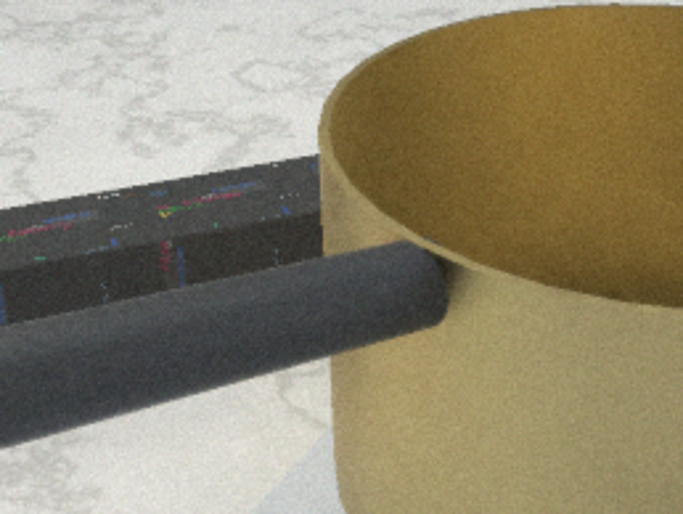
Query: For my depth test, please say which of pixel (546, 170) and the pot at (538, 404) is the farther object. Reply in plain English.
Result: That's pixel (546, 170).
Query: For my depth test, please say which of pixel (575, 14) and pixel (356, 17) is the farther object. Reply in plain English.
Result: That's pixel (356, 17).
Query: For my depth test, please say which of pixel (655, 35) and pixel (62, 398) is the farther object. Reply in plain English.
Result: That's pixel (655, 35).
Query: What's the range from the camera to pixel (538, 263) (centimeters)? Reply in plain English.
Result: It's roughly 50.1 centimetres from the lens.
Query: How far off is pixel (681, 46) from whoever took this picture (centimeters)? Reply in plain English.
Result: Roughly 46.0 centimetres.
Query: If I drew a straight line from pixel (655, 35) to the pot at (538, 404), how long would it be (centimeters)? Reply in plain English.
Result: Around 19.3 centimetres.
